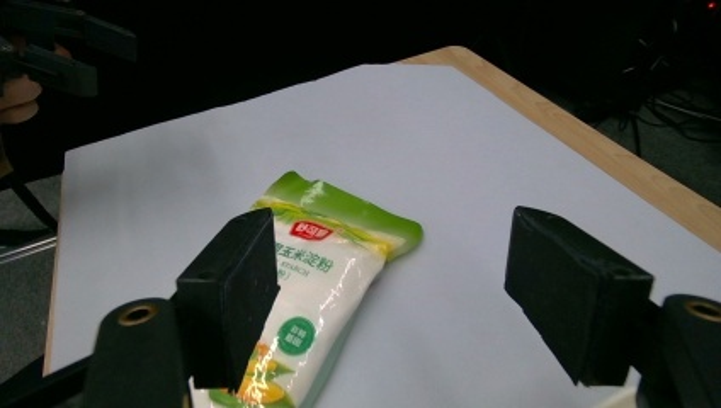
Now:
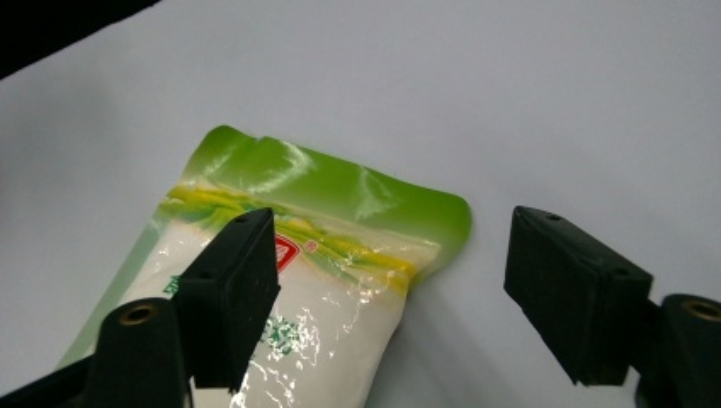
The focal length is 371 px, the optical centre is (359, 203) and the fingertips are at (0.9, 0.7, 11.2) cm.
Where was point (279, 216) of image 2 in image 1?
[322, 217]
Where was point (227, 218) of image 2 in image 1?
[292, 216]
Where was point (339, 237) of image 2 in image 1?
[354, 228]
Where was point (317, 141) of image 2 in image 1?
[344, 186]
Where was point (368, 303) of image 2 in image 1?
[368, 256]
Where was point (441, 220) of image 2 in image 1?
[407, 229]
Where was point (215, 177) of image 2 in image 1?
[283, 197]
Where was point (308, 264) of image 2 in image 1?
[339, 237]
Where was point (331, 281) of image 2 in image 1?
[350, 245]
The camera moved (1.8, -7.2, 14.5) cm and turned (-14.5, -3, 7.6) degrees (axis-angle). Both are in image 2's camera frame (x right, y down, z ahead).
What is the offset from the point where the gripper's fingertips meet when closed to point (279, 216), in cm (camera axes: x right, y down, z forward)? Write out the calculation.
Same point in image 1: (322, 217)
Lens distortion: small
Corrected for the turn = (322, 217) rotated by (14.5, 3, -7.6) degrees = (337, 126)
Parallax in y = 126 - 216 = -90 px
Pixels from centre = 126 - 203 = -77 px
Depth = (focal length × move down - pixels from centre × move ahead) / parallax = (371 × (-7.2) - (-77) × 14.5) / (-90) = (-2671.2 - (-1116.5)) / (-90) = -1554.7 / (-90) = 17.3 cm
Right of the camera = (x - centre x) × depth / focal length = (279 - 359) × 17.3 / 371 = -3.7 cm
Down from the camera = (y - centre y) × depth / focal length = (216 - 203) × 17.3 / 371 = 0.6 cm
Offset = (right, down, depth) - fingertips = (-3.7, 0.6, 17.3) - (0.9, 0.7, 11.2) = (-4.6, -0.1, 6.1) cm
Between the fingers? no
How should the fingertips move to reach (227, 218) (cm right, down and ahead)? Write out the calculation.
Same point in image 1: (292, 216)
Lens distortion: small
Corrected for the turn = (292, 216) rotated by (14.5, 3, -7.6) degrees = (307, 129)
Parallax in y = 129 - 218 = -89 px
Pixels from centre = 129 - 203 = -74 px
Depth = (focal length × move down - pixels from centre × move ahead) / parallax = (371 × (-7.2) - (-74) × 14.5) / (-89) = (-2671.2 - (-1073)) / (-89) = -1598.2 / (-89) = 18.0 cm
Right of the camera = (x - centre x) × depth / focal length = (227 - 359) × 18.0 / 371 = -6.4 cm
Down from the camera = (y - centre y) × depth / focal length = (218 - 203) × 18.0 / 371 = 0.7 cm
Offset = (right, down, depth) - fingertips = (-6.4, 0.7, 18.0) - (0.9, 0.7, 11.2) = (-7.3, 0.0, 6.8) cm
Between the fingers? no
